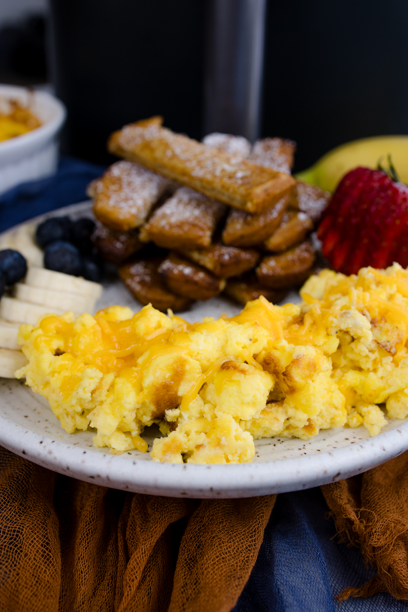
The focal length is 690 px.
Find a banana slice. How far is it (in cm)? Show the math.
Pixel: (54, 299)
Opposite edges: (15, 290), (94, 306)
Size in the image = √((94 - 15)² + (306 - 290)²) = 81 px
Real size ≈ 3.0 cm
Depth = focal length × real size / size in the image = 690 × 3.0 / 81 = 25.6 cm
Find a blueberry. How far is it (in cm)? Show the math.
Pixel: (63, 257)
Opposite edges: (45, 248), (81, 268)
Size in the image = √((81 - 45)² + (268 - 248)²) = 41 px
Real size ≈ 1.7 cm
Depth = focal length × real size / size in the image = 690 × 1.7 / 41 = 28.6 cm
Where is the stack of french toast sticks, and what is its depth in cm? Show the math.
Pixel: (204, 216)
Opposite edges: (90, 196), (308, 234)
Size in the image = √((308 - 90)² + (234 - 196)²) = 221 px
Real size ≈ 9.1 cm
Depth = focal length × real size / size in the image = 690 × 9.1 / 221 = 28.4 cm
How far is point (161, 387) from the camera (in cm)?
19.9
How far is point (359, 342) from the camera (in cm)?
21.1
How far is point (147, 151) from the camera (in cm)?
29.8
